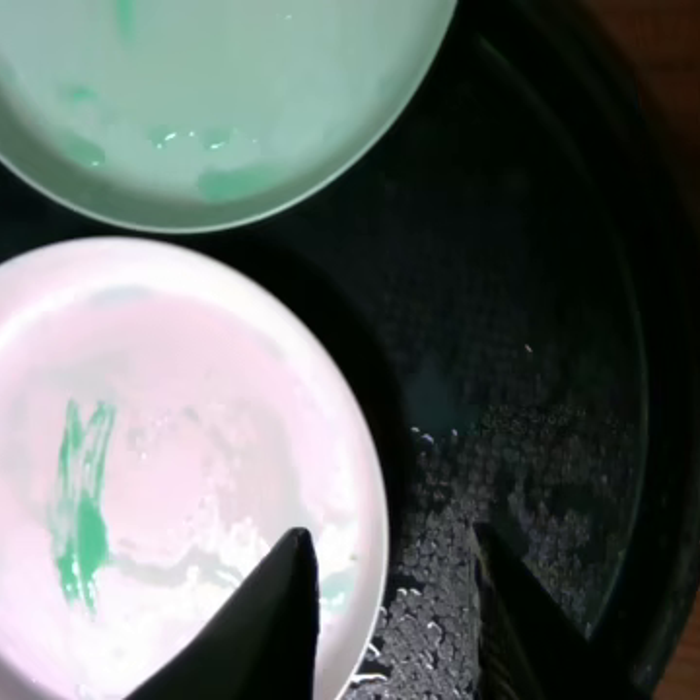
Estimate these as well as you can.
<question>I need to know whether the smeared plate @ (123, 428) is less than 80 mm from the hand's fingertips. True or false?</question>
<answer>false</answer>
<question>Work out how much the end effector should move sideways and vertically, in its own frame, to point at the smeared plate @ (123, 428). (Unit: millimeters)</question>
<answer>left 91 and down 47</answer>
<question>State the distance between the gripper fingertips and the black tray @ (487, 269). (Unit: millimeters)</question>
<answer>127</answer>
